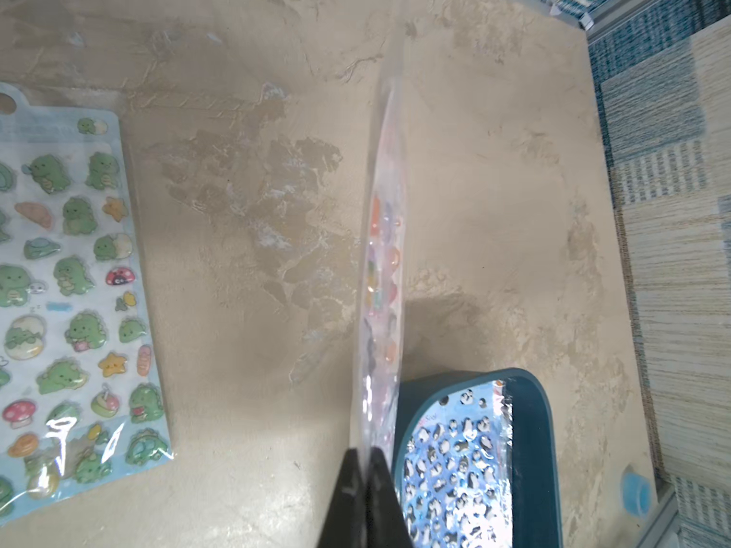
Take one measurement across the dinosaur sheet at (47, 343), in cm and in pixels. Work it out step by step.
Physical size ≈ 19.2 cm
Opposite edges: (47, 106), (47, 505)
Apparent size = 505 - 106 = 399 px
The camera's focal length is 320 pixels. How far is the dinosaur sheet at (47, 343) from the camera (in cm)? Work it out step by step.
Depth = focal length × physical size / apparent size = 320 × 19.2 / 399 = 15.4 cm
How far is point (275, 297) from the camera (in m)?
0.223
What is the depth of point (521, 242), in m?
0.370
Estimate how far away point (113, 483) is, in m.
0.173
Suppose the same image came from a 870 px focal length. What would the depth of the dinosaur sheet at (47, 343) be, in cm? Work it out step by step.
Depth = focal length × physical size / apparent size = 870 × 19.2 / 399 = 41.9 cm
